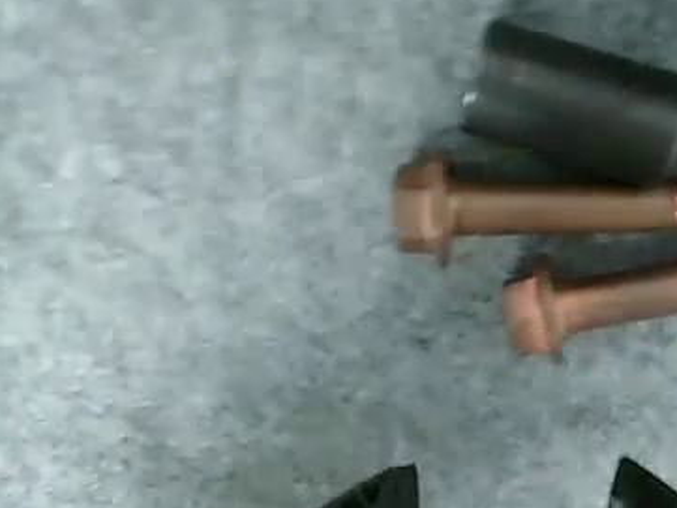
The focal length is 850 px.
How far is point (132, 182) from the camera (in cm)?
15.3
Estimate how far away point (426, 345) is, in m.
0.167
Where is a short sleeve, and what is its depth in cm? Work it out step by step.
Position in the image: (576, 102)
Endpoints: (477, 76), (676, 137)
Apparent size = sqrt((676 - 477)^2 + (137 - 76)^2) = 208 px
Physical size ≈ 3.0 cm
Distance from the camera = focal length * physical size / apparent size = 850 * 3.0 / 208 = 12.3 cm
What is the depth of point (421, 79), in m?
0.130
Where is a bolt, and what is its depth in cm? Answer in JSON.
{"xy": [614, 207], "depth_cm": 13.0}
